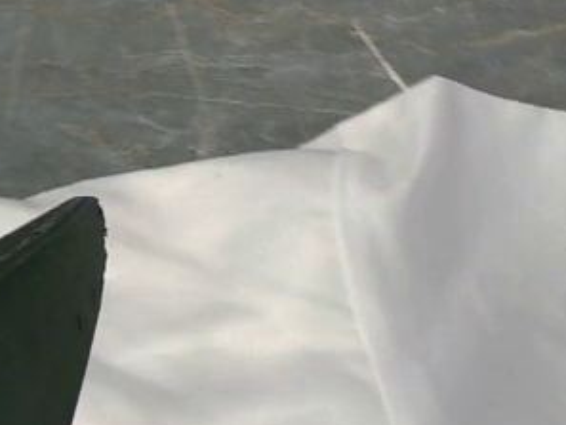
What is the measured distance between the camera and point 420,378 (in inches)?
11.15

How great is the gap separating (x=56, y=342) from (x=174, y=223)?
196 mm

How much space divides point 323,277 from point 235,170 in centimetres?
6.0

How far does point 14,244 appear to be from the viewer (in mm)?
119

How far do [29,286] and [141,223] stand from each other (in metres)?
0.211

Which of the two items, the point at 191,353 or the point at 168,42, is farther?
the point at 168,42

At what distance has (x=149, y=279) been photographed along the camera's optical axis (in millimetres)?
313

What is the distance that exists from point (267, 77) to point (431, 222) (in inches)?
4.36

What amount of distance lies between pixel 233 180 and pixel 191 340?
64mm

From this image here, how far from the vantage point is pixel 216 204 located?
12.63 inches

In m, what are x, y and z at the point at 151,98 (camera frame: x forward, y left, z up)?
(0.373, 0.059, 0.052)

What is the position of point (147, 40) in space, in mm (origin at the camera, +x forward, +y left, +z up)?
(383, 62, 80)

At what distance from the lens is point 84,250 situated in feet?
0.462

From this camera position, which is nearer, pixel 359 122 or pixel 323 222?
pixel 323 222

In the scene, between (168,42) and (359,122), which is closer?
(359,122)

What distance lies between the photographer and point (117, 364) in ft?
0.951

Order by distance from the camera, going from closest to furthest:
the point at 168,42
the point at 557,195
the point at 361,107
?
the point at 557,195 < the point at 361,107 < the point at 168,42

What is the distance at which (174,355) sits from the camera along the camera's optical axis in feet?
0.951

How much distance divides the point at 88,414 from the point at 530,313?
162mm

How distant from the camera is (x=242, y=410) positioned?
27.5 centimetres

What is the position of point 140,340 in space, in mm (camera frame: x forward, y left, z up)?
(297, 49, -43)

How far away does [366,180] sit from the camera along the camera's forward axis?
301 millimetres

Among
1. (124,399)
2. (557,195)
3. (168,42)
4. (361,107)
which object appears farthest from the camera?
(168,42)
